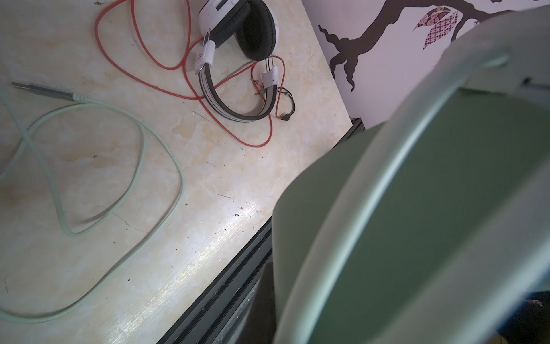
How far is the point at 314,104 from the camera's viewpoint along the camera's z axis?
0.577 metres

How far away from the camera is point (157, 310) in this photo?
25.6 cm

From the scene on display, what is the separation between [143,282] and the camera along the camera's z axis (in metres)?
0.251

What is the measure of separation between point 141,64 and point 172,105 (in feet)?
0.221

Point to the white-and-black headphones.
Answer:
(238, 36)

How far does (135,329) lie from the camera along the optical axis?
238 millimetres

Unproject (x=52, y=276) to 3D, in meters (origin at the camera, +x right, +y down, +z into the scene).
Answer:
(-0.239, 0.112, 0.204)

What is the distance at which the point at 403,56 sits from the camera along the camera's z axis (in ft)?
1.949

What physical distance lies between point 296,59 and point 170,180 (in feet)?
1.497

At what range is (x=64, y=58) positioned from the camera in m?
0.238

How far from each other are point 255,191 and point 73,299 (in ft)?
0.872

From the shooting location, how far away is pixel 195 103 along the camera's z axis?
0.338 meters

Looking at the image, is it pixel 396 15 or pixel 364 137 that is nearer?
pixel 364 137

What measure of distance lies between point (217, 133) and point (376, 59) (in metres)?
0.591

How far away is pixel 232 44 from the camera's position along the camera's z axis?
1.355 ft

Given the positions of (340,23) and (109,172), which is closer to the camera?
(109,172)

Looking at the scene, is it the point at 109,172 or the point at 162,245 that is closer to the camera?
the point at 109,172

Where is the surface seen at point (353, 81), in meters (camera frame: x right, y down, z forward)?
(0.282, -0.285, 0.715)
